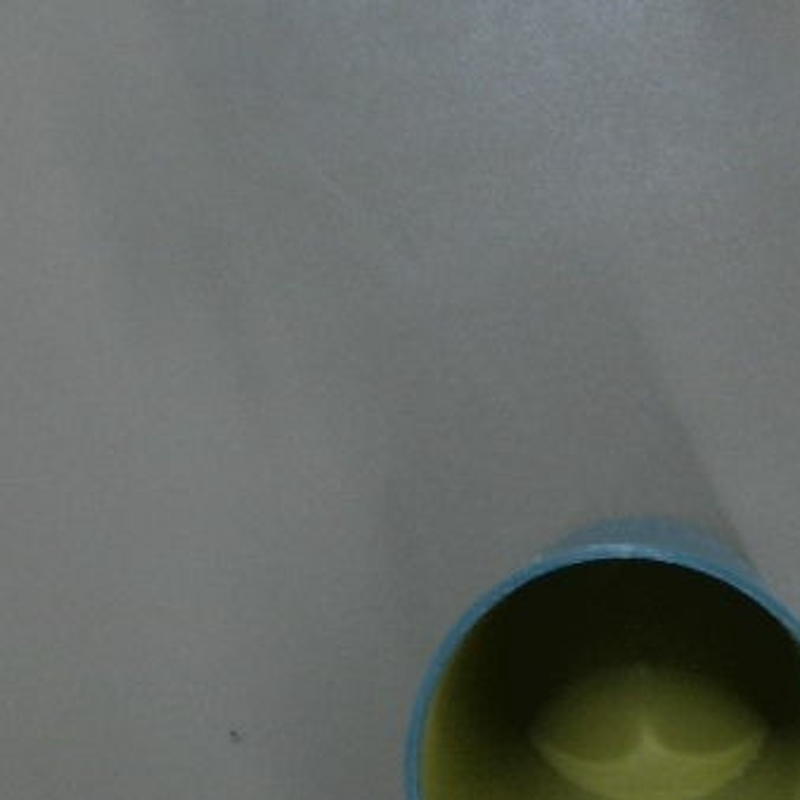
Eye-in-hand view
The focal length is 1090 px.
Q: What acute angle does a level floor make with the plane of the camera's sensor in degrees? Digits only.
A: 14
